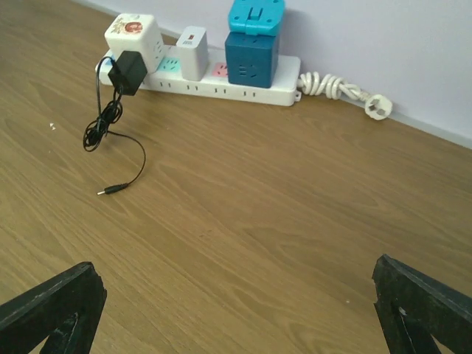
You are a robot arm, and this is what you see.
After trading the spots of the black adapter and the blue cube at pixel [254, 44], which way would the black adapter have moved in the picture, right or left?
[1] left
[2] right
[2]
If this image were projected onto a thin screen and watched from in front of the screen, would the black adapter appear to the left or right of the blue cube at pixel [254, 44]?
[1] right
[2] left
[2]
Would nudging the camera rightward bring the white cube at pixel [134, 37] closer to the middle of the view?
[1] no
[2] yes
[1]
